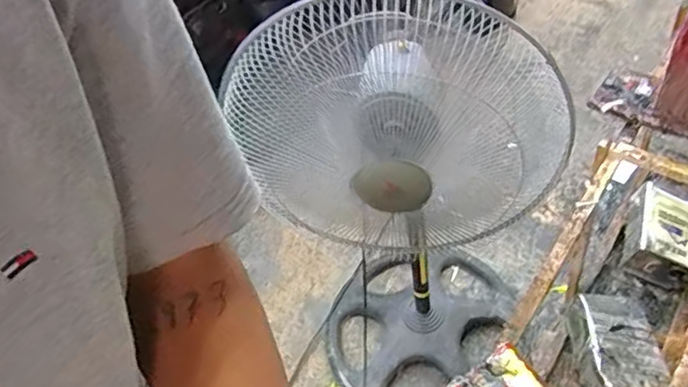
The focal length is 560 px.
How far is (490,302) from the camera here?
141.3cm

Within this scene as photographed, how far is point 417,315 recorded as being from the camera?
1338 mm

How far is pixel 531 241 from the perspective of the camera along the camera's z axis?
5.043ft

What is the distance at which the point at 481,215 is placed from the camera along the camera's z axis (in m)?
0.869

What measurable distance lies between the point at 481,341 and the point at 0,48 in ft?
4.186

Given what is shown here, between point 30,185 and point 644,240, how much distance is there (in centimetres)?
139.8

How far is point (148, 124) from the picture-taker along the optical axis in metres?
0.283

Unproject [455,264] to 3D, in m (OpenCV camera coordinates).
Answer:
(0.309, 0.193, 1.510)

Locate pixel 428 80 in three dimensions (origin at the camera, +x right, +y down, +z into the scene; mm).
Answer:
(118, -155, 761)

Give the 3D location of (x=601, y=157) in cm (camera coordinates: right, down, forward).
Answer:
(49.2, -6.9, 102.0)

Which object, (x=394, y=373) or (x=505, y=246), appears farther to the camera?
(x=505, y=246)

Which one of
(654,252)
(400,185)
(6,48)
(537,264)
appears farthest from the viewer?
(537,264)

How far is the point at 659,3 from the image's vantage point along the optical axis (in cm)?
223.6

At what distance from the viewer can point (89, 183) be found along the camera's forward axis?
0.837 ft

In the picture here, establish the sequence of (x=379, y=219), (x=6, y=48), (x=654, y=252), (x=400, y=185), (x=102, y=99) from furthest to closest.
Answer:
(x=654, y=252) > (x=379, y=219) > (x=400, y=185) > (x=102, y=99) > (x=6, y=48)

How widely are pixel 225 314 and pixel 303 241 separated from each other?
126.3cm

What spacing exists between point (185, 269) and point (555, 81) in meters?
0.534

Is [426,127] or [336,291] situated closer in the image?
[426,127]

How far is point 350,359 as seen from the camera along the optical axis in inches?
54.01

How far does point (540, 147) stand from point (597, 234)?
0.881 metres

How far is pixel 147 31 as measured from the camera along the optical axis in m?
0.265

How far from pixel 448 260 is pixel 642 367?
555 mm

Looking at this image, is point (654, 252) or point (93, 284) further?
point (654, 252)
